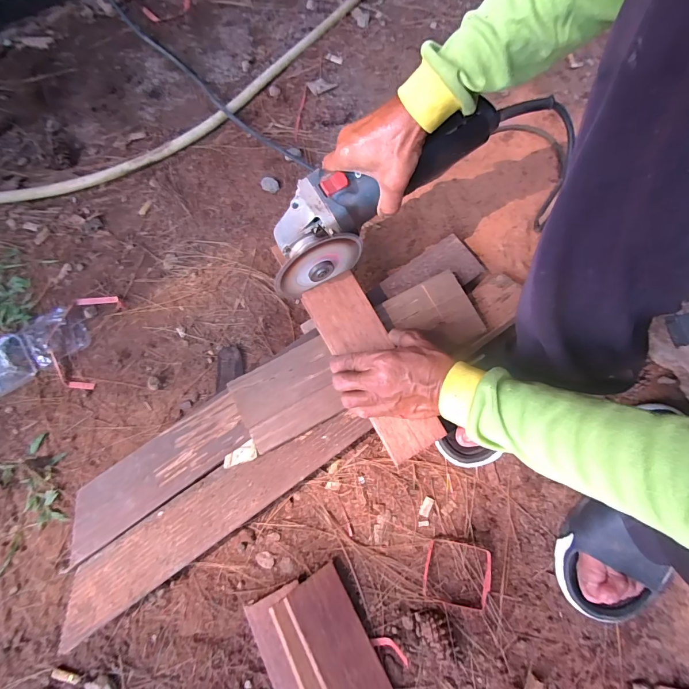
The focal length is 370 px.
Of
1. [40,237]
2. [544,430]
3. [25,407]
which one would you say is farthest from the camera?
[40,237]

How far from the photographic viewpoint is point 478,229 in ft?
1.78

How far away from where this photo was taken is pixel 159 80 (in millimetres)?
631

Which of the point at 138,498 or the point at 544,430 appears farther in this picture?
the point at 138,498

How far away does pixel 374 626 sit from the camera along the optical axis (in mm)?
420

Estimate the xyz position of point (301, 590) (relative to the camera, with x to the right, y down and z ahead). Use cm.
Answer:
(-4.8, 27.0, 40.2)

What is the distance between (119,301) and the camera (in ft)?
1.73

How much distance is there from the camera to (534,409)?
0.947 ft

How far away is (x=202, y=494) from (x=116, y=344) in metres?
0.25

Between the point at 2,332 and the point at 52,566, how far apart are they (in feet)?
1.04

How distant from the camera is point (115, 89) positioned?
0.62 meters

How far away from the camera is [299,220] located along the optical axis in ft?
1.25

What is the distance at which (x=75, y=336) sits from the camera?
51.1 centimetres

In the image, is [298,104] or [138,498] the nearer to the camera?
[138,498]

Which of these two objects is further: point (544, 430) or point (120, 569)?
point (120, 569)

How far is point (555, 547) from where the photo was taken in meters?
0.43

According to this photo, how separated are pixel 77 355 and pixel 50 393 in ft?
0.19

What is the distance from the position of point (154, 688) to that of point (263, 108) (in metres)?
0.79

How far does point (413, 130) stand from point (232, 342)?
34.0cm

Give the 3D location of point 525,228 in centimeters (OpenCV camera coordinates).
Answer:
(25.8, -16.5, 52.2)

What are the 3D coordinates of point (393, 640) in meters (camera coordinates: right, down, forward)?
(0.055, 0.336, 0.416)

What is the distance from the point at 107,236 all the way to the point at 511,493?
670 mm

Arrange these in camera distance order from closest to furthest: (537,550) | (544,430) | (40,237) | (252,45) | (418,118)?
1. (544,430)
2. (418,118)
3. (537,550)
4. (40,237)
5. (252,45)
